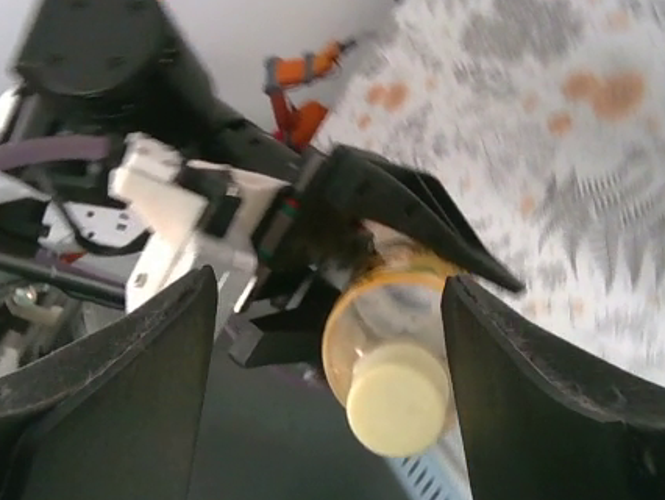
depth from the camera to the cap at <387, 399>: 7.2 in
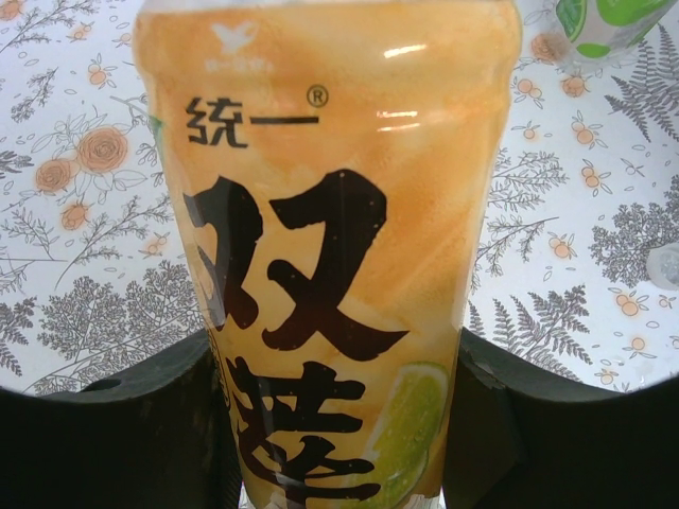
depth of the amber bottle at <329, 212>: 2.5 in
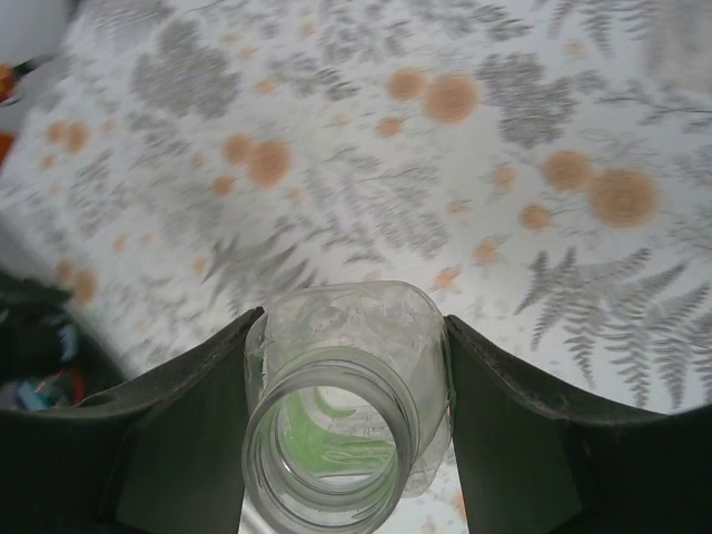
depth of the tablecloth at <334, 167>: 15.1 in
